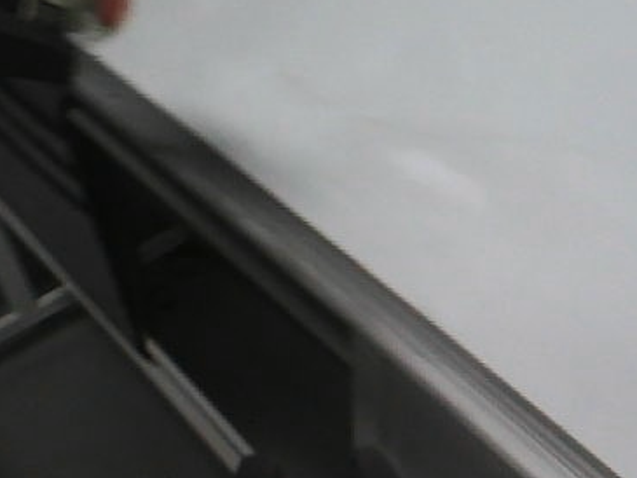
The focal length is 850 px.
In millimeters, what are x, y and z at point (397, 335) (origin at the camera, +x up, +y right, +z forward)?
(-33, 26, 285)

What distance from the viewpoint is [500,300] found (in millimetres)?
269

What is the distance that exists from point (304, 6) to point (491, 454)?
179 mm

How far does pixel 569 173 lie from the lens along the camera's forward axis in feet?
0.85

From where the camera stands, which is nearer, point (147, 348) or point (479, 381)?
point (479, 381)

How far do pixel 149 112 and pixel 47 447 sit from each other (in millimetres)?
1043

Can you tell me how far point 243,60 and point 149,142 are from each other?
0.06 meters

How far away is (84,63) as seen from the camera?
405 mm

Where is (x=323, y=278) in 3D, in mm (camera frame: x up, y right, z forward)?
(-14, 2, 305)

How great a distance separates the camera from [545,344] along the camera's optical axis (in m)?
0.26

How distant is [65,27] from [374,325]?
0.14 m

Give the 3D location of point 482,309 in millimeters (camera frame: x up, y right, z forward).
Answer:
(-23, 53, 272)

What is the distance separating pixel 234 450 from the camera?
0.69 m

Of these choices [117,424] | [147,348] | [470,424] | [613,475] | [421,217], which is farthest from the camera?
[117,424]

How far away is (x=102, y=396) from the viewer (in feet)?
4.40

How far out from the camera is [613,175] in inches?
9.89

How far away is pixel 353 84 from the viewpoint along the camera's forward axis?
0.31 meters

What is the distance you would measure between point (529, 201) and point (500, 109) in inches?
1.27

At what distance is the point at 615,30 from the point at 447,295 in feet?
0.31

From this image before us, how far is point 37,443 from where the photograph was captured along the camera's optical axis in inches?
51.06

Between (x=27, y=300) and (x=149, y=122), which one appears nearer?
(x=149, y=122)

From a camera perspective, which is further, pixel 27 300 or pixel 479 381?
pixel 27 300

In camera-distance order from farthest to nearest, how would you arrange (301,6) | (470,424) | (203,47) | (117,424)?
(117,424) → (203,47) → (301,6) → (470,424)
